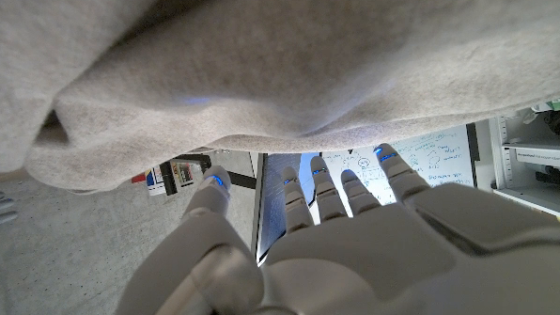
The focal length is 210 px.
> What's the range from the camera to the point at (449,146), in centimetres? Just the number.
165.6
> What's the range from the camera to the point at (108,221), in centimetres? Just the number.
100.0
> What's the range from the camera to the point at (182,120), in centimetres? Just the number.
21.4
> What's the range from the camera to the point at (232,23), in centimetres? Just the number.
6.4
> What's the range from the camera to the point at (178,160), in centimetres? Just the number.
77.3
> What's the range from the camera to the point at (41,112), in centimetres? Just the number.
11.8
